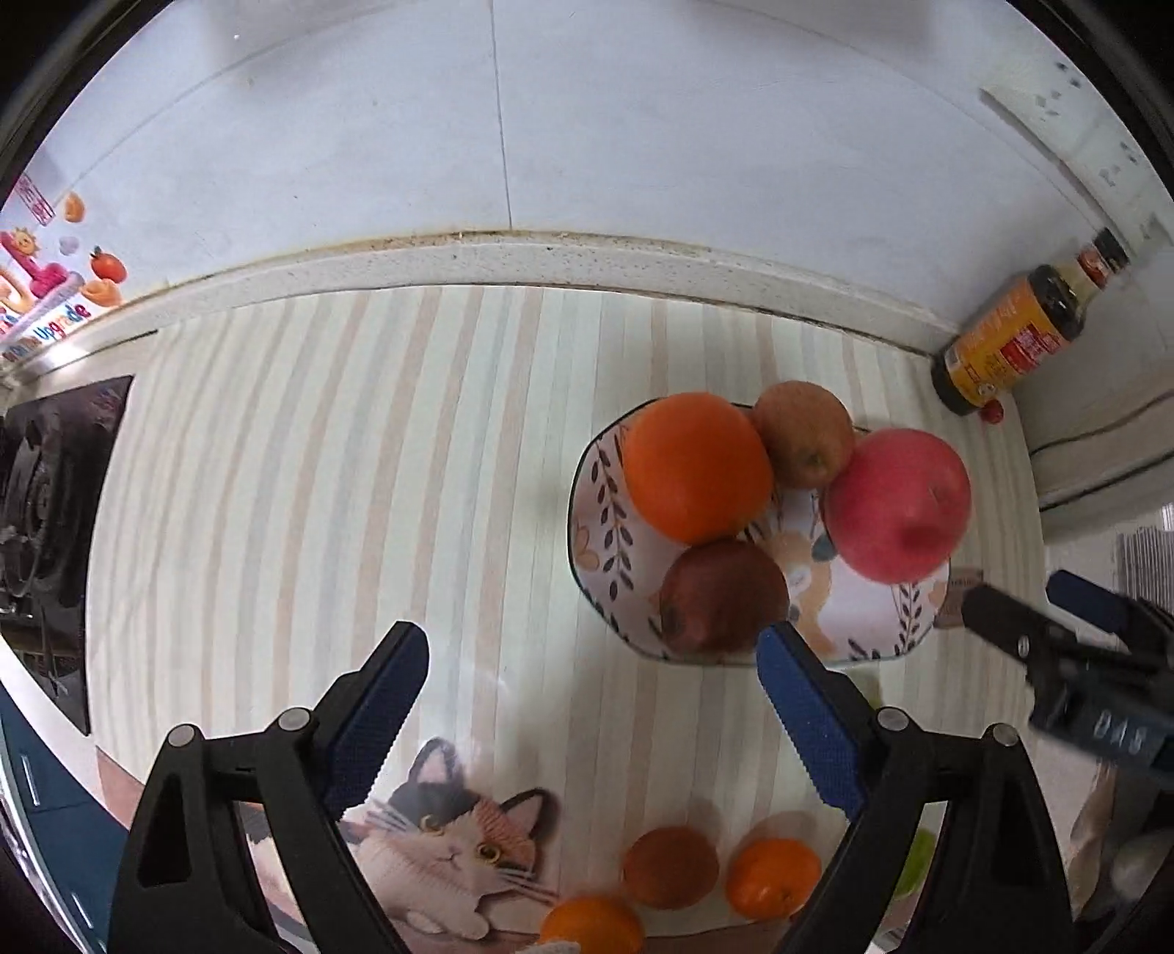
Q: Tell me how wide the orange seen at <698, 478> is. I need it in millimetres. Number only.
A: 72
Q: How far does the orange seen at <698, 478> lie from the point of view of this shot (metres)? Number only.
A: 0.204
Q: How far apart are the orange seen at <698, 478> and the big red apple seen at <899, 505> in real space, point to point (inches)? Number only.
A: 4.7
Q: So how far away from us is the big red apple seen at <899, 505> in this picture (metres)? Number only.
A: 0.203
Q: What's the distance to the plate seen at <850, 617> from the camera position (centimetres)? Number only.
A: 25.6
